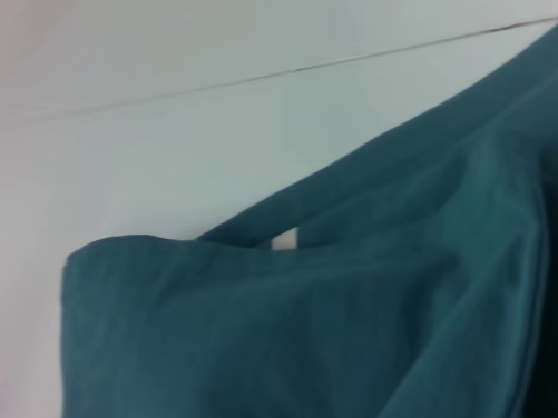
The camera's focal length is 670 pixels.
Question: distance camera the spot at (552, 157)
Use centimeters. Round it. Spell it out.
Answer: twenty-five centimetres

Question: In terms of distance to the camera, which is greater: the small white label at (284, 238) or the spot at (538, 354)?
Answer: the small white label at (284, 238)

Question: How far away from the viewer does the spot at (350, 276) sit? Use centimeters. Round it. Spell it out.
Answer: twenty-eight centimetres

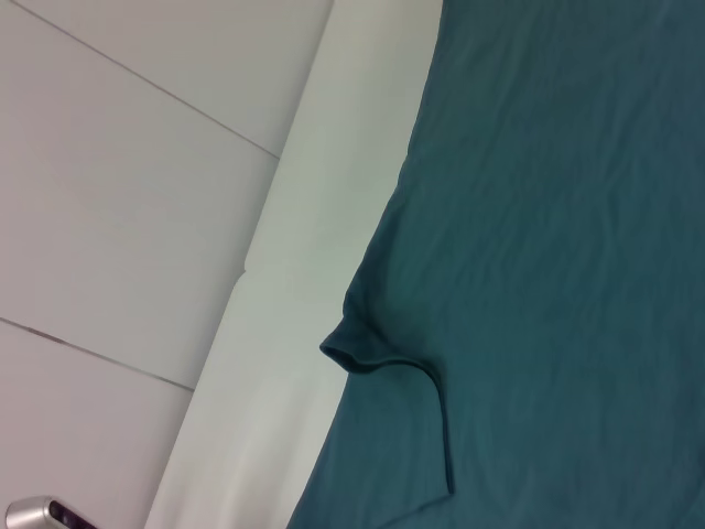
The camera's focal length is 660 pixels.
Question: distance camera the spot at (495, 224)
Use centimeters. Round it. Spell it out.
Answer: fifty-one centimetres

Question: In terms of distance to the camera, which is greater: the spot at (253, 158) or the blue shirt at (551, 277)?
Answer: the spot at (253, 158)

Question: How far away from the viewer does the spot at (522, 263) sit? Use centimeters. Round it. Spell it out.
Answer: forty-six centimetres

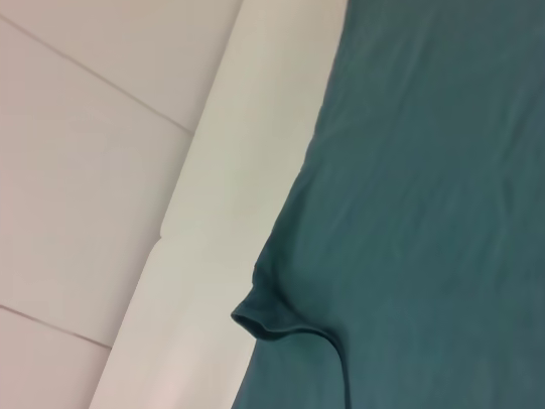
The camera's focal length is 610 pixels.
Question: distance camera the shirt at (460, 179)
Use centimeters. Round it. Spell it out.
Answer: forty-six centimetres

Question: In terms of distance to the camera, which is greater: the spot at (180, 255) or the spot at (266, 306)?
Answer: the spot at (180, 255)

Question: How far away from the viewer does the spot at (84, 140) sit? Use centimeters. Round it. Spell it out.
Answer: ninety-six centimetres

